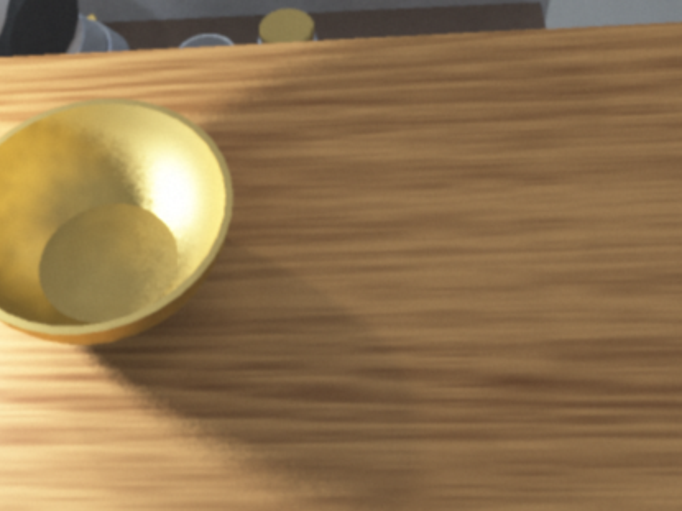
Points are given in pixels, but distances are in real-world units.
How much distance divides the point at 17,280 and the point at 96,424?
0.067m

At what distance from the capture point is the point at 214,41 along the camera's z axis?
105.0cm

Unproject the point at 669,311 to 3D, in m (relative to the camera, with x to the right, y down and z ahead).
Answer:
(0.118, 0.019, 0.380)

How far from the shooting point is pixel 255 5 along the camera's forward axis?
120.3 centimetres

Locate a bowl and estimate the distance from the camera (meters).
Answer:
(91, 220), 0.399 meters

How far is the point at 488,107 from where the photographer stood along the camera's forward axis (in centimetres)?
43.5

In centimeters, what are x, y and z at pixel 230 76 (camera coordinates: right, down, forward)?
(-5.0, -8.3, 44.8)

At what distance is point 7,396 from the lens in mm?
360

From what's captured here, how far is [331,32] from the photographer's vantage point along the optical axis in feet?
3.928

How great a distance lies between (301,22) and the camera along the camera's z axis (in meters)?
1.008

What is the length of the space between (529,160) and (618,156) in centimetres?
3.5

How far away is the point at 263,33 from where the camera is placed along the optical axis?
1.000 metres

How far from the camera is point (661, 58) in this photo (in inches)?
17.71
